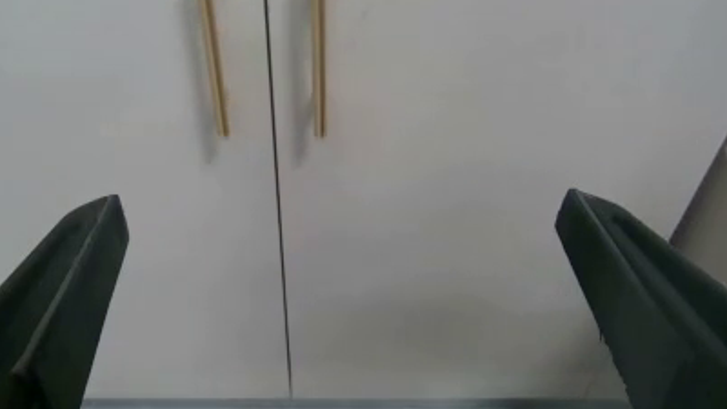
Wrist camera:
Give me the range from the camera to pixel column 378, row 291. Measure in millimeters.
It's 706 mm away.

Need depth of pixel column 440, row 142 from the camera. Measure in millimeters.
Depth: 571 mm.

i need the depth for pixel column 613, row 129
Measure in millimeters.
About 578 mm from the camera.

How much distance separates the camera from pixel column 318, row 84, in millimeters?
Estimated at 484 mm.

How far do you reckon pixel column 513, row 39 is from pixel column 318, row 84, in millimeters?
That's roughly 163 mm.

